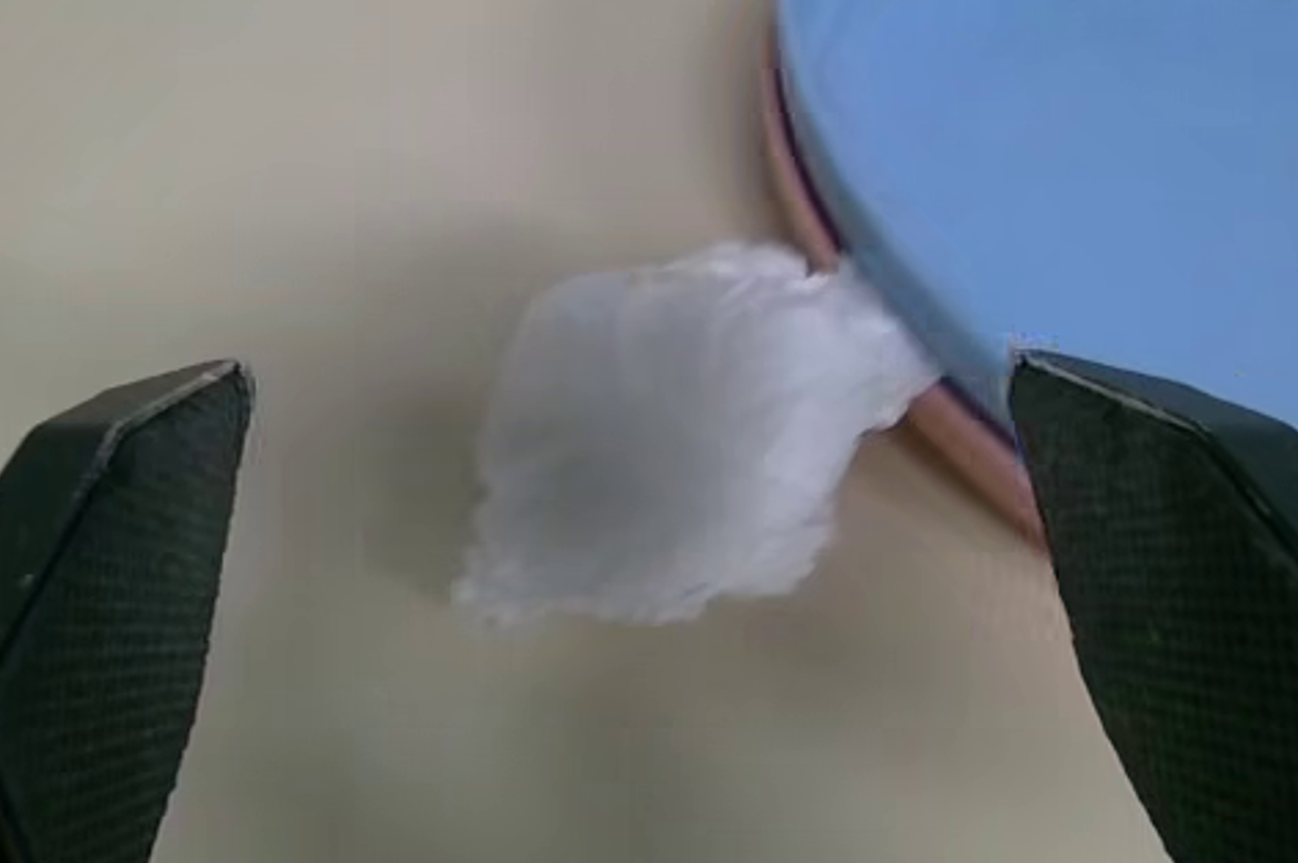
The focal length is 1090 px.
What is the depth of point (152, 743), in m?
0.077
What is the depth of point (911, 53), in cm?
23.2
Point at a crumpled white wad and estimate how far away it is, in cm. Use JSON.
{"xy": [683, 427], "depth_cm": 14.1}
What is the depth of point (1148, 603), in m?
0.078
